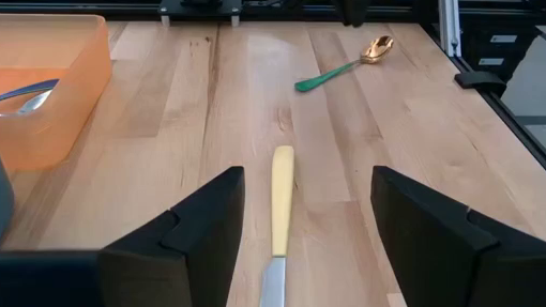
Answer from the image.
- Reading the image from its top edge downward, does the green-handled spoon at <374, 55> come after the knife at <278, 212>?
- No
- Does the knife at <278, 212> miss out on being the less distant of it and the green-handled spoon at <374, 55> from the lens?
- No
- If objects in the photo were listed from top to bottom, which of the green-handled spoon at <374, 55> or the knife at <278, 212> would come later?
- The knife
- Moving at the same steady speed straight from the camera, which could the gripper reach first, the knife at <278, 212> or the green-handled spoon at <374, 55>?
- The knife
- Counting sideways only, which of the knife at <278, 212> or the green-handled spoon at <374, 55> sits farther from the right side of the frame?
- The knife
